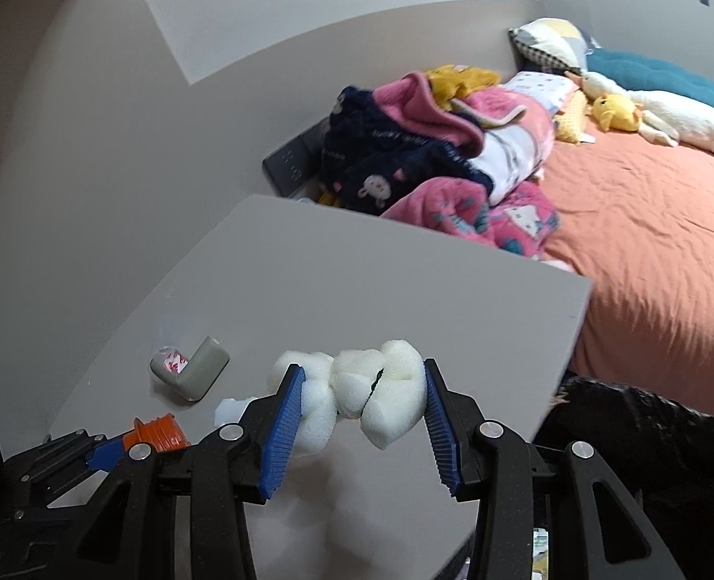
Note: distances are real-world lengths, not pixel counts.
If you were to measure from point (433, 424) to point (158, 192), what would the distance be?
0.462 metres

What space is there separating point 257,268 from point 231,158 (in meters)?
0.227

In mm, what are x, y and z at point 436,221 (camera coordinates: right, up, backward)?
(92, 79, -355)

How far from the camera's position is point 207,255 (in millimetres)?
414

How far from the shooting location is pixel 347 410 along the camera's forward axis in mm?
112

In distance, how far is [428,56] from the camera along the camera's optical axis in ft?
2.213

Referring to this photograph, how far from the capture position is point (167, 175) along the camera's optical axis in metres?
0.381

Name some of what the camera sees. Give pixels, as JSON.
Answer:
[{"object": "dark bag", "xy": [646, 451]}, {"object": "orange sheet", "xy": [646, 254]}]

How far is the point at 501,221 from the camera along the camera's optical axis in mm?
492

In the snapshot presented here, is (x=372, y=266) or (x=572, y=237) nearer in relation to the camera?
(x=372, y=266)

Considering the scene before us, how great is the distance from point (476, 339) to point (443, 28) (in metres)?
0.952

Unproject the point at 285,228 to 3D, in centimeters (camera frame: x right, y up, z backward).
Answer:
(-8.8, 7.6, -38.0)

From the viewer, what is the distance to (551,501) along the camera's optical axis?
0.059 m

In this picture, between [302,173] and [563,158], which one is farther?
[563,158]

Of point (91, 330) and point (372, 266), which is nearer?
point (372, 266)

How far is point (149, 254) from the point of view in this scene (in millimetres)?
399

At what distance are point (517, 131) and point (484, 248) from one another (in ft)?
1.578

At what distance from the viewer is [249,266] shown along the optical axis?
14.03 inches
